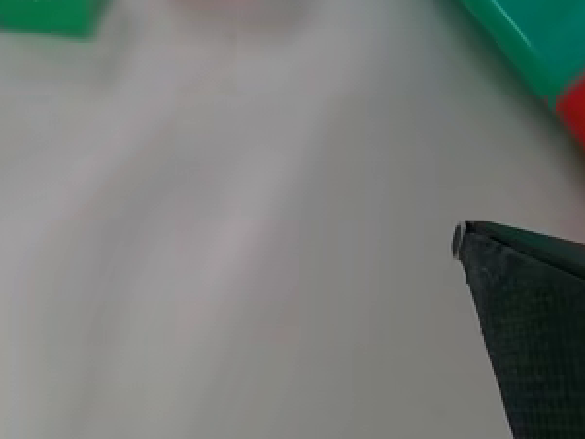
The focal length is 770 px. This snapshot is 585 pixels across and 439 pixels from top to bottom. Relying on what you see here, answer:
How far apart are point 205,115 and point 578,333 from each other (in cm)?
15.9

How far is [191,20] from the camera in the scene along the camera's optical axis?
24.6 cm

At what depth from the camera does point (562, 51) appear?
19.4 centimetres

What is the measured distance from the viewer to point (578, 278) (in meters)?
0.082

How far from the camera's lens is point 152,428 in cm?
17.0

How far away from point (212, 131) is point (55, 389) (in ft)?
0.290

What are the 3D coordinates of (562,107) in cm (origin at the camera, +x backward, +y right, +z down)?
(-19.3, 6.3, -2.7)

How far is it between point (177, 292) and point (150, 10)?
0.340 feet

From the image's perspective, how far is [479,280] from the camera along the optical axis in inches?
4.07

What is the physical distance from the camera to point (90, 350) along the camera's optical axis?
0.179 m

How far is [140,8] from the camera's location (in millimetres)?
245

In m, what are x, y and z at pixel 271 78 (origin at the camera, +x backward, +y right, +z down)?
(-0.237, -0.007, -0.043)

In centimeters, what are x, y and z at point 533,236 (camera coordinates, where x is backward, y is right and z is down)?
(-9.7, 2.8, 0.2)

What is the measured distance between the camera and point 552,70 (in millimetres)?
195

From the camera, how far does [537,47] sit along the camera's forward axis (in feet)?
0.655

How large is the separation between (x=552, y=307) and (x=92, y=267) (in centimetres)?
13.1
